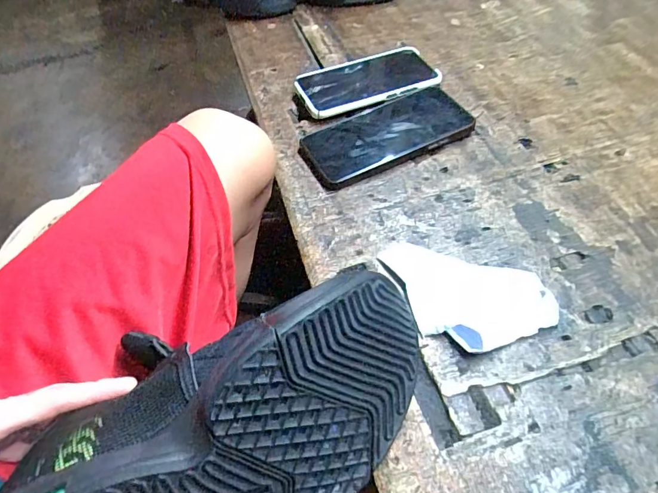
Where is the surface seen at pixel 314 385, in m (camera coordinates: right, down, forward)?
(-0.008, 0.076, 0.235)

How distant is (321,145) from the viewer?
44.1cm

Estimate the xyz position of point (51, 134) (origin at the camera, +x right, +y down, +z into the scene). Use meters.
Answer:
(-0.980, -0.395, 1.520)

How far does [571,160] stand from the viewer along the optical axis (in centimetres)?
42.4

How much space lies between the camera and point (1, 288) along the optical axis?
0.310 metres

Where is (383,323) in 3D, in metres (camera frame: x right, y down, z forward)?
(0.033, 0.047, 0.263)

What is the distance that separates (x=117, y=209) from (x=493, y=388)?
1.009 ft

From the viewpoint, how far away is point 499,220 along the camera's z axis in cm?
38.1

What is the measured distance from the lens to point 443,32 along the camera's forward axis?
0.595 metres

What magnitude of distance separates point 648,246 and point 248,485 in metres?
0.357

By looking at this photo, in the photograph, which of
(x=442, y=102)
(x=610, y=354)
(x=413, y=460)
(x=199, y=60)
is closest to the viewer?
(x=413, y=460)

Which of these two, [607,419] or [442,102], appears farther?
[442,102]

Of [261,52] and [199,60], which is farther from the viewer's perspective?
[199,60]

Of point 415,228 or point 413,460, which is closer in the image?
point 413,460

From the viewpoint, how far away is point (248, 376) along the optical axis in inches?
8.60

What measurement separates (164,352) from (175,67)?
2.021 meters

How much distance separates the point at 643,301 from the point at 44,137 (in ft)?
5.836

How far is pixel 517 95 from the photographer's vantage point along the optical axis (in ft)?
1.633

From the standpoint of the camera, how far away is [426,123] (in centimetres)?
44.9

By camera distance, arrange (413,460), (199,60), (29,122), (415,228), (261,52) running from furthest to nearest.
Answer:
(199,60), (29,122), (261,52), (415,228), (413,460)

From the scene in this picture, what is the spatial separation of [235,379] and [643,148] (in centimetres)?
45.0

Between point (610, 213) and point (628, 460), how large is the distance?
0.210 m

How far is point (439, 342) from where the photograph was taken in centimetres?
31.4
